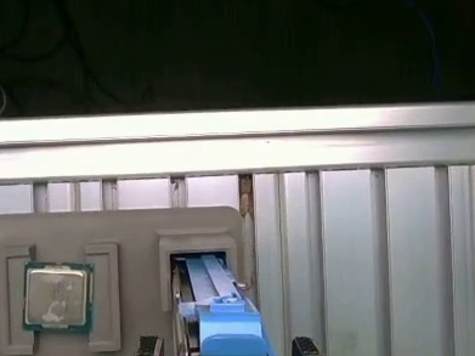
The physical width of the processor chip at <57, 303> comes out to 3.4 cm.
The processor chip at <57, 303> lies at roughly 25.5 cm from the camera.
